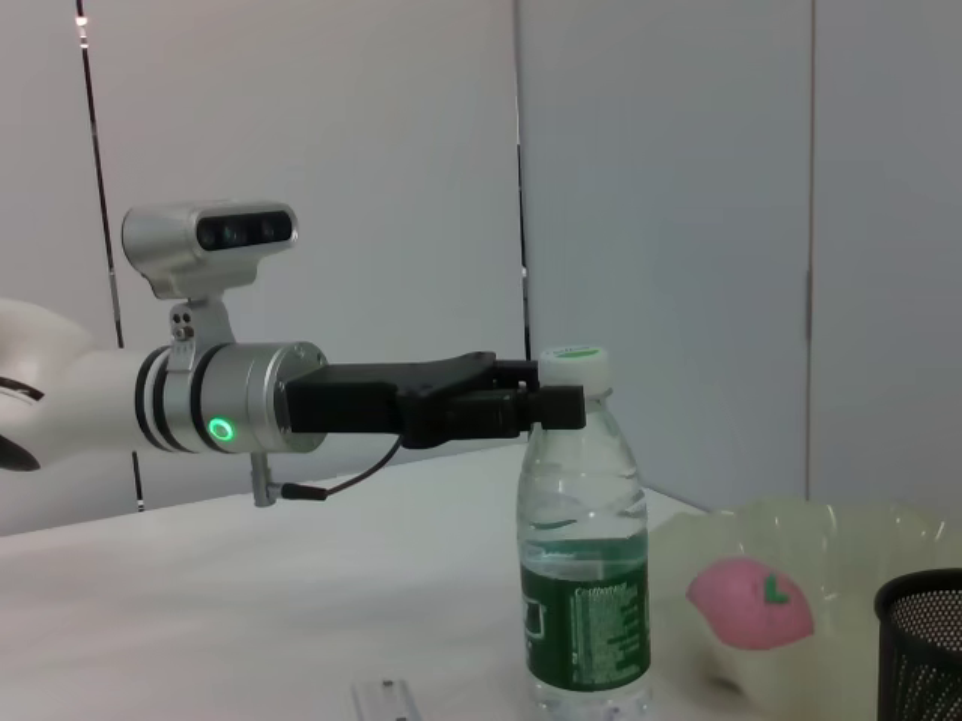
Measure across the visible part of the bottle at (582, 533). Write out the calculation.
Physical size: about 6.0 cm
Endpoints: (519, 535), (647, 532)
Size in pixels = sqrt((647 - 519)^2 + (535 - 532)^2) = 128 px
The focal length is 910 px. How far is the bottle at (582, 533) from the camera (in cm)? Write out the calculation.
Distance = focal length * physical size / size in pixels = 910 * 6.0 / 128 = 42.7 cm
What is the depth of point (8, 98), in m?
0.77
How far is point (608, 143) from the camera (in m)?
0.82
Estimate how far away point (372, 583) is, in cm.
63.9
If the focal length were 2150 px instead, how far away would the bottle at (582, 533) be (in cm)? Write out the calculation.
Distance = focal length * physical size / size in pixels = 2150 * 6.0 / 128 = 100.8 cm
